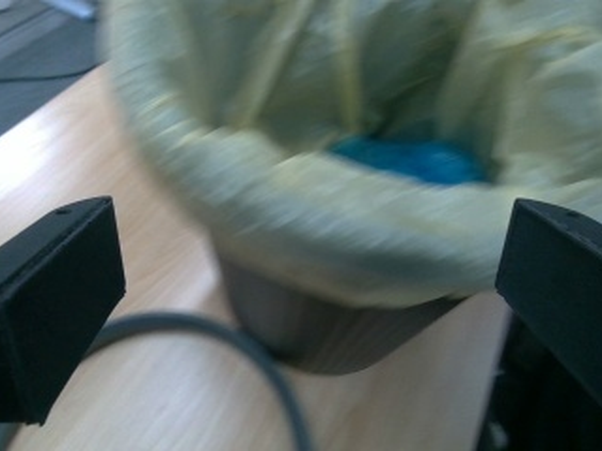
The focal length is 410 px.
Is distance camera to pixel <311, 76> smaller than 10 cm? Answer: no
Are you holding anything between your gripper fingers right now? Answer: No, nothing is gripped between my fingers.
Depth to the blurred bag at pixel <379, 85>, please. Answer: 31.1 cm
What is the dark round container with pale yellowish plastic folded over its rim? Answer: It is a waste bin with a liner in it.
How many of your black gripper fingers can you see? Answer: I can see two black gripper fingers.
